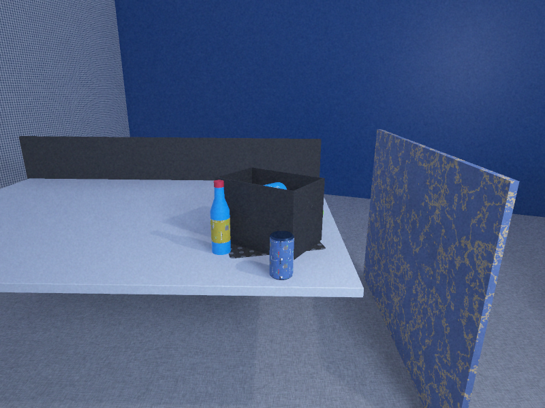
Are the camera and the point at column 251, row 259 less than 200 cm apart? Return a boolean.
True
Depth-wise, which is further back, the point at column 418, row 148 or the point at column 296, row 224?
The point at column 418, row 148.
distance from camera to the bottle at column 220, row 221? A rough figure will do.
108 cm.
